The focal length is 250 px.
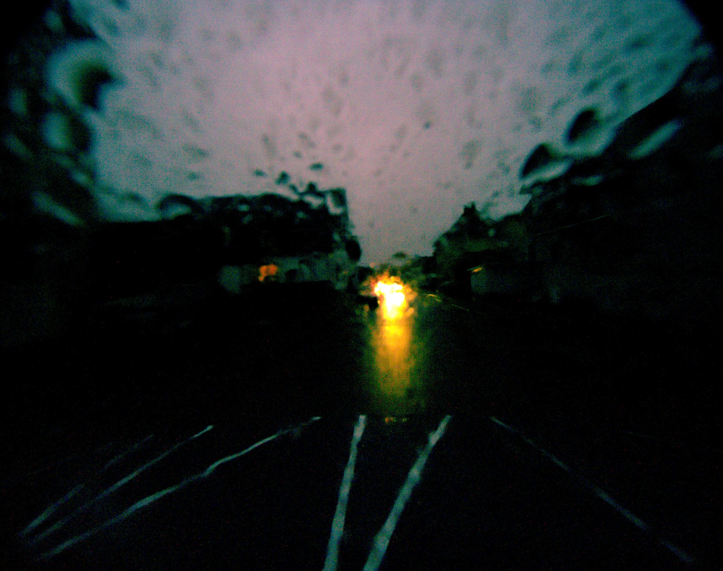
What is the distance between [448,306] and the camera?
18159 millimetres

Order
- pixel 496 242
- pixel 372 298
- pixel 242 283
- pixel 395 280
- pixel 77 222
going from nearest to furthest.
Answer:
pixel 77 222 < pixel 242 283 < pixel 372 298 < pixel 496 242 < pixel 395 280

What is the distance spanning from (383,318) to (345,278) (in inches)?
532

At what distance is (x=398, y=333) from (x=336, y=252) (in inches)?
527

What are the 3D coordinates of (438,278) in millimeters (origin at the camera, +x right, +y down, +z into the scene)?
(12897, -1747, 43188)

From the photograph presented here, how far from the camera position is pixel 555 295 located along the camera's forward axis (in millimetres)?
12754

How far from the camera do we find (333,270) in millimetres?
19132

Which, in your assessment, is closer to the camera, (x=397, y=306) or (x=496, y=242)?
(x=397, y=306)

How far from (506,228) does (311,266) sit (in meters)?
28.6

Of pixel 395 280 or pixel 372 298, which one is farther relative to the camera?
pixel 395 280

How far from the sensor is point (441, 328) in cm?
955

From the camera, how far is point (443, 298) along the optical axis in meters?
25.0

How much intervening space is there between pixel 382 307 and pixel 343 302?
206 inches

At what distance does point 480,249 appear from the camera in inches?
1342

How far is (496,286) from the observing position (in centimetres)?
1518

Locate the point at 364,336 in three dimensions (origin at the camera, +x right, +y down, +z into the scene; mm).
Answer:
(39, 1611, 8543)

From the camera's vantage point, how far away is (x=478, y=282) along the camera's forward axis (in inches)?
670

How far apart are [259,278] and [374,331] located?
530 inches

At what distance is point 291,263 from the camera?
1952 cm

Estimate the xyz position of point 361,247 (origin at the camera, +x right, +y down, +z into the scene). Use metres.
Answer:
(-0.36, -7.63, 47.00)

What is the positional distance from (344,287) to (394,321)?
13443 mm

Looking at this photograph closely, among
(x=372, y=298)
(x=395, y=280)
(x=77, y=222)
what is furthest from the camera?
(x=395, y=280)

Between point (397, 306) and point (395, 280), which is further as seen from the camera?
point (395, 280)
